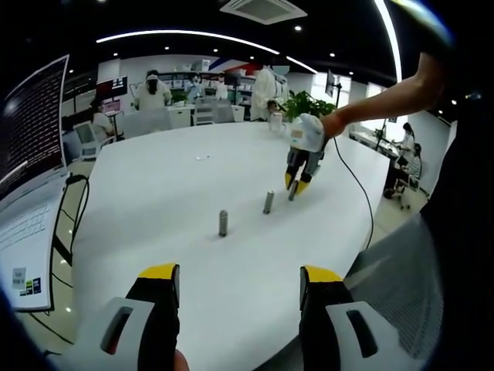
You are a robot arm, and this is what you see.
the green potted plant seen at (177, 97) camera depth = 117.7 inches.
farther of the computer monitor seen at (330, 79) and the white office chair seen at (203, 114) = The white office chair.
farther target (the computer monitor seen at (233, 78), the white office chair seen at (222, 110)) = The computer monitor.
